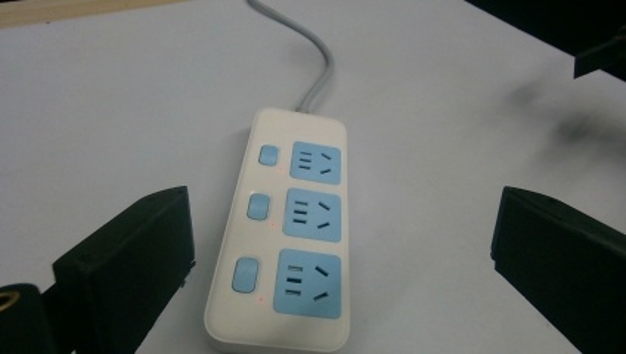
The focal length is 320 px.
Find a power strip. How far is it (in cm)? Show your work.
Pixel: (288, 227)
Opposite edges: (225, 230), (347, 230)
Apparent span = 347 - 225 = 122 px
True span ≈ 7.1 cm
Depth = focal length · true span / apparent span = 320 · 7.1 / 122 = 18.6 cm
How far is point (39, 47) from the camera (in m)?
0.283
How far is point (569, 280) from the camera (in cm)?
6.8
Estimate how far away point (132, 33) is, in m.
0.321
